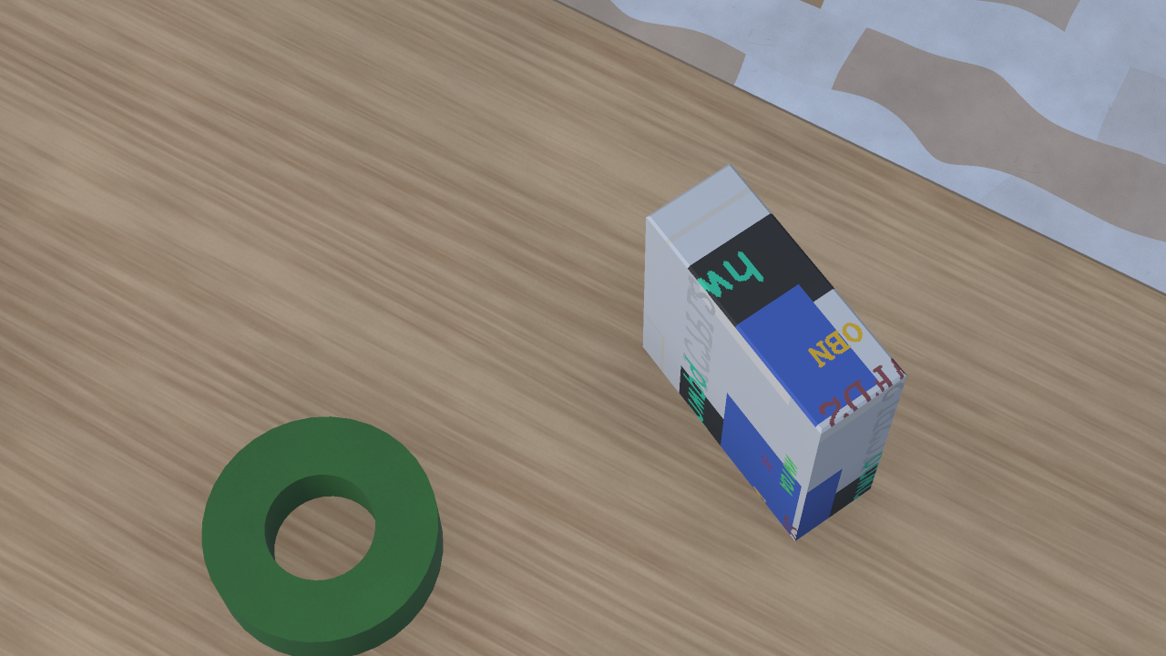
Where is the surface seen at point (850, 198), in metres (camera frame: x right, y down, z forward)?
(0.085, -0.041, 0.668)

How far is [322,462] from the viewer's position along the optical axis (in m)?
0.614

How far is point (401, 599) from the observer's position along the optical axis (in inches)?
23.51

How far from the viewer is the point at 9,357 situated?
65.0 cm

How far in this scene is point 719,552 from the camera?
2.038ft

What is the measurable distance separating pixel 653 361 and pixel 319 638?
13.4cm

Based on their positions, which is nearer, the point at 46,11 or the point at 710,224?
the point at 710,224

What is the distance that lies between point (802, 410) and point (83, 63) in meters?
0.288

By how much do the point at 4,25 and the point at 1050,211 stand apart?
80.8cm

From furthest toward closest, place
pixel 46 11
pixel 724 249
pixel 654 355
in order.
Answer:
pixel 46 11 > pixel 654 355 > pixel 724 249

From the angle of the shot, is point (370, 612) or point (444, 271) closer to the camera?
point (370, 612)

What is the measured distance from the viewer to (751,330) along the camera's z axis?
55.2 centimetres

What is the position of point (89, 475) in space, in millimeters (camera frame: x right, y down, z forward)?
(-149, 44, 634)

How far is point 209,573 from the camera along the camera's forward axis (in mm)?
601

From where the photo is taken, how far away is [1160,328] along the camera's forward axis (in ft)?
2.126

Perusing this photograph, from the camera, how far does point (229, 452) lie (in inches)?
25.06

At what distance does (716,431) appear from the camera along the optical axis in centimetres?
62.8

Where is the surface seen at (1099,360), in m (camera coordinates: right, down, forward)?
(0.158, 0.010, 0.644)

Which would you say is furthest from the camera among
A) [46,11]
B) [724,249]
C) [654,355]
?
[46,11]

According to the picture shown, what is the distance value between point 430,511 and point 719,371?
0.094m

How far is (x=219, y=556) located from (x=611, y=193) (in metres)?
0.170

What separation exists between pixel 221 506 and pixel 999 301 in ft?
0.804
